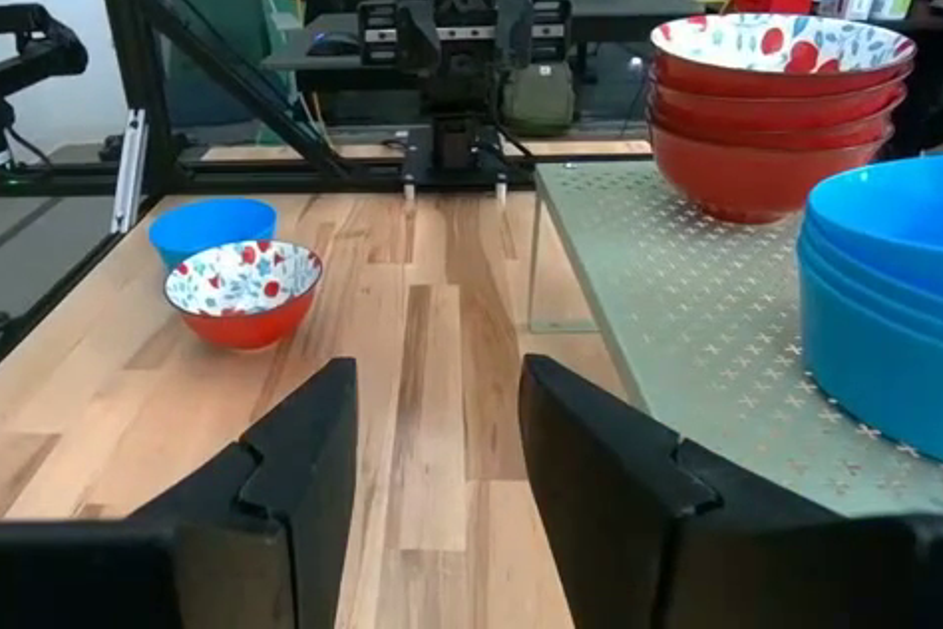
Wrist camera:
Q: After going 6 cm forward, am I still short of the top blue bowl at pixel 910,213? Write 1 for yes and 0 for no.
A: 1
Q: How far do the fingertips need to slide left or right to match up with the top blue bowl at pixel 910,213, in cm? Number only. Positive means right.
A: 18.3
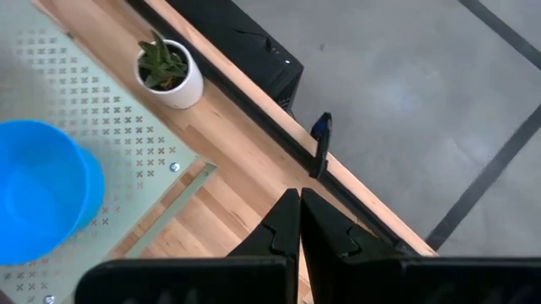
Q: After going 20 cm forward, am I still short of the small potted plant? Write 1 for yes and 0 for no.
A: 1
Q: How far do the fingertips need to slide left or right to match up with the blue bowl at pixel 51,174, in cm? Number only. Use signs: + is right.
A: -23.4
